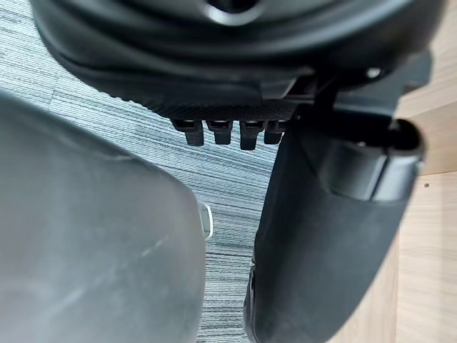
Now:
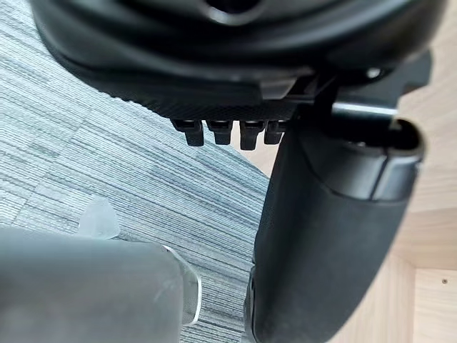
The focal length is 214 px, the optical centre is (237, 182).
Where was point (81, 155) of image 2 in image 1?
hidden
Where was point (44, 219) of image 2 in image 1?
hidden
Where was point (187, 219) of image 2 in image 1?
[182, 171]
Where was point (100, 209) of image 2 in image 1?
hidden
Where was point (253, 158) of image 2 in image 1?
hidden
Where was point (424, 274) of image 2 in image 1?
hidden
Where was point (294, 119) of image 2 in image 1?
on the gripper
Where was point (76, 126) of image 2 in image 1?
[48, 98]
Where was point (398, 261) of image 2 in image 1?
hidden
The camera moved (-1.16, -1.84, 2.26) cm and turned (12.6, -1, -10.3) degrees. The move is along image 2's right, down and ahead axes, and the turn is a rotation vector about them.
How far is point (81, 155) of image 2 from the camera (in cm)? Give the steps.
Match in image 1: hidden, so can't triangulate
Depth by eye ≈ 41.6 cm
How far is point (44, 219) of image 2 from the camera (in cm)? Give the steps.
Match in image 1: hidden, so can't triangulate
Depth by eye ≈ 37.2 cm
